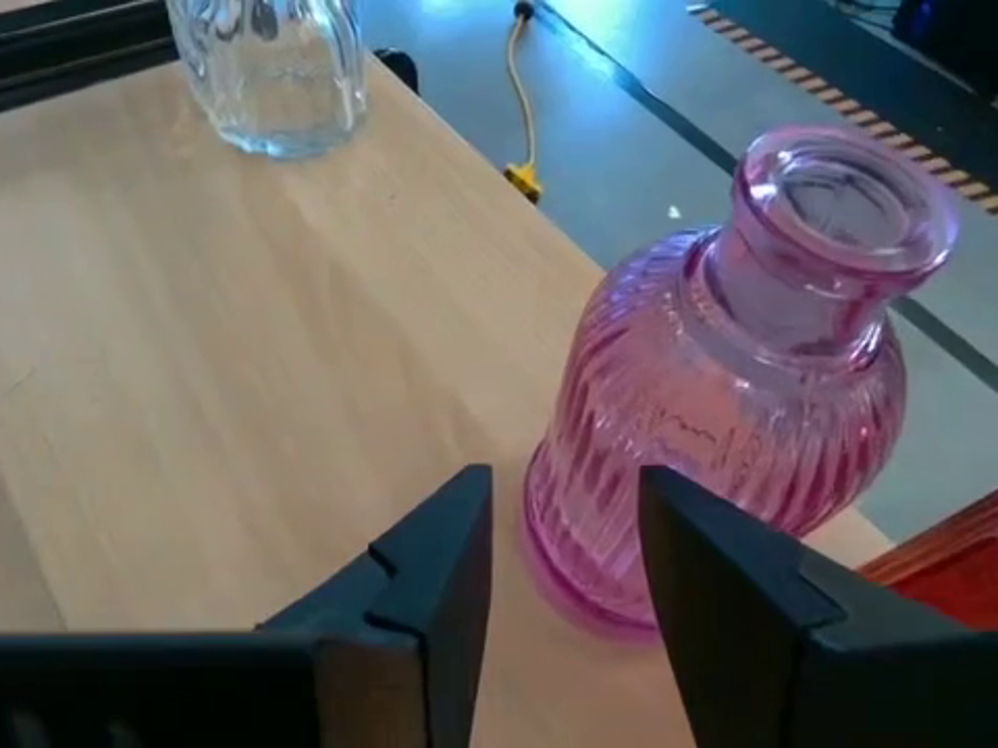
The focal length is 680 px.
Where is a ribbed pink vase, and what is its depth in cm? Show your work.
Position in the image: (734, 383)
Endpoints: (579, 329), (895, 439)
Span in the image = √((895 - 579)² + (439 - 329)²) = 335 px
Real span ≈ 6.4 cm
Depth = focal length × real span / span in the image = 680 × 6.4 / 335 = 13.0 cm
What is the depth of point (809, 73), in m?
2.15
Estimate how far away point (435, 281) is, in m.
0.24
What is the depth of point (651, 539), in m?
0.10
